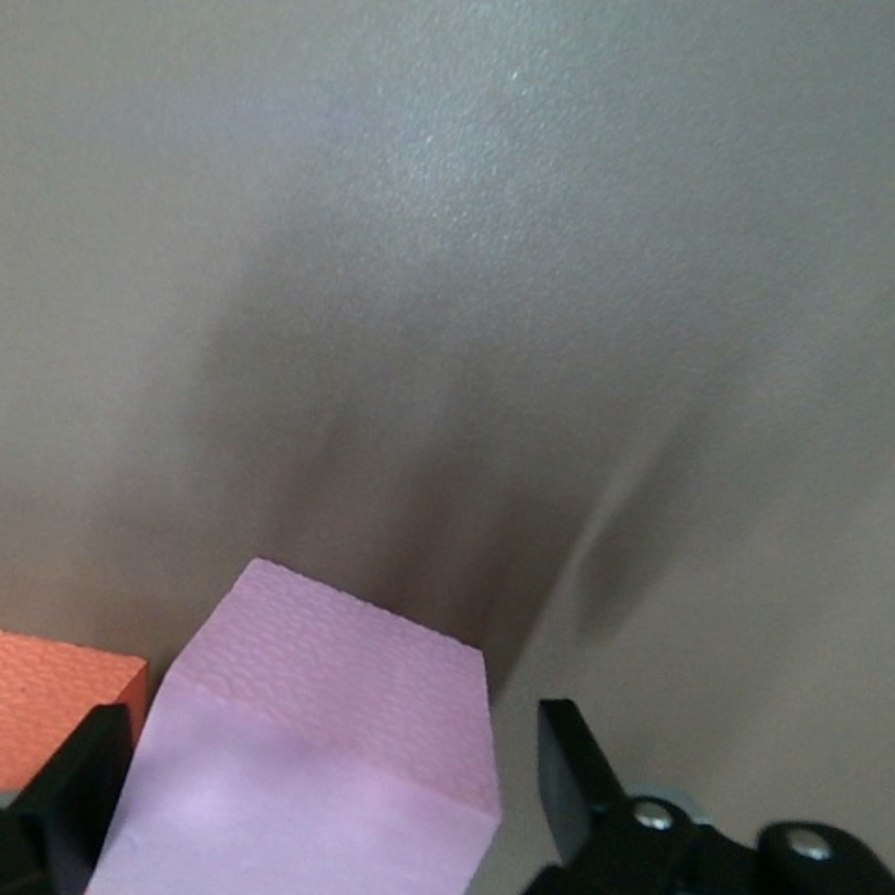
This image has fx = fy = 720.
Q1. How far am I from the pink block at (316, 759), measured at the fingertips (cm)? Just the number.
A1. 4.9

